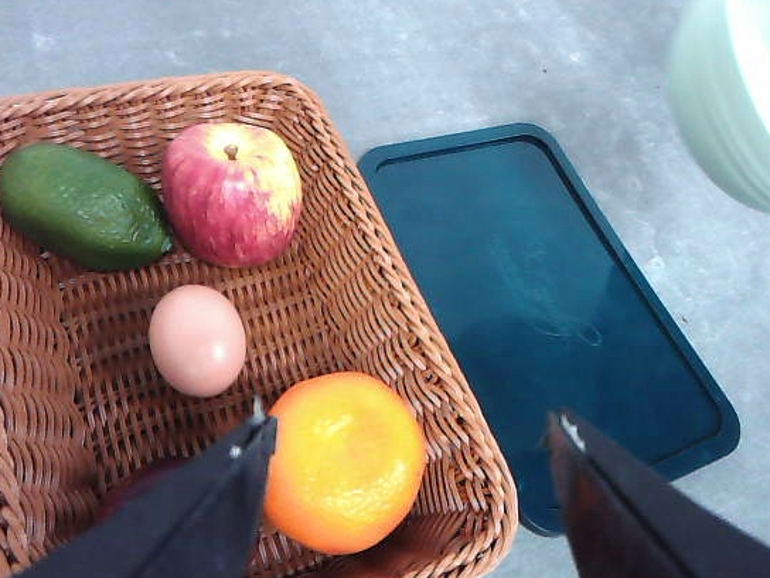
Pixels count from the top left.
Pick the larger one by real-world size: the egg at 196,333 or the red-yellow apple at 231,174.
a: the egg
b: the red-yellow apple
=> b
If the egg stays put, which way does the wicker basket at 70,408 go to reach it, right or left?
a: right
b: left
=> a
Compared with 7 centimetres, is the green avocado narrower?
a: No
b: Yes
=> b
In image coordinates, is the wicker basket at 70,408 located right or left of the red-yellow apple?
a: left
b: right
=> a
